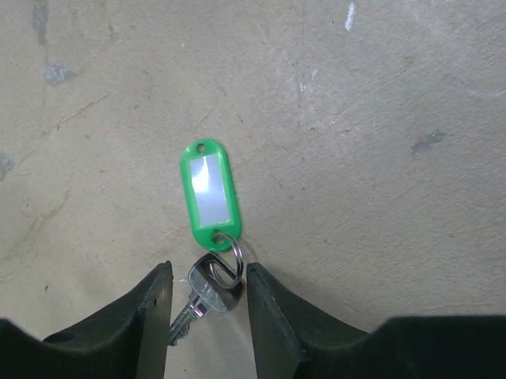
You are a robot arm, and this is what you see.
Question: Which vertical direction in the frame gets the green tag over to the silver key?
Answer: Down

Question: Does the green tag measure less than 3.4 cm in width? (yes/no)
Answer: Yes

